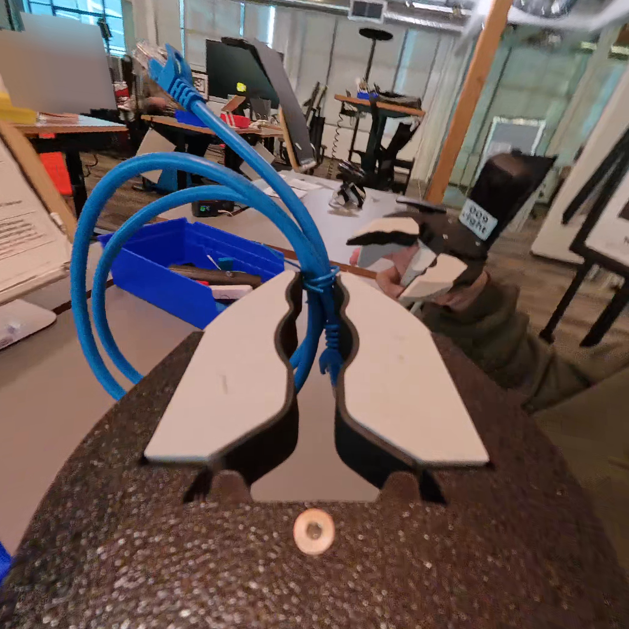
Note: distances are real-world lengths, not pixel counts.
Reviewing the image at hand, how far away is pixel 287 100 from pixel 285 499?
142.9 centimetres

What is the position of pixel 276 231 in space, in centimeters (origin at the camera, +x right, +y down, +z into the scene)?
(-12.4, -26.6, 104.6)

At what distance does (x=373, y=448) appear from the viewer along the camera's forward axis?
0.068 meters

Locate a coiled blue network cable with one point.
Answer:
(225, 191)

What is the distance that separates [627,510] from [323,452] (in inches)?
11.45

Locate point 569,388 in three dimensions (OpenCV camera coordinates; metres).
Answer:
(0.339, 0.097, 0.443)

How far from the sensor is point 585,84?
3743mm

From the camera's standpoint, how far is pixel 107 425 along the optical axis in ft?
0.227

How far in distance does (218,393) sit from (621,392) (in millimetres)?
468

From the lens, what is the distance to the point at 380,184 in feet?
11.060

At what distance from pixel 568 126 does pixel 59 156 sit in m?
5.583

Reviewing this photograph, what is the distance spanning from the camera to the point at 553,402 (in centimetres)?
44.3

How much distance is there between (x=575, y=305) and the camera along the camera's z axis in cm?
285.1

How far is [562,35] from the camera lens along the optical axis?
15.412ft

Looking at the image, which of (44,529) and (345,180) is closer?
(44,529)

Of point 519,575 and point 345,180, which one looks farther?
point 345,180

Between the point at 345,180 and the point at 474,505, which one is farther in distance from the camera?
the point at 345,180

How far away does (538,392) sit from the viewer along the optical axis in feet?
1.497
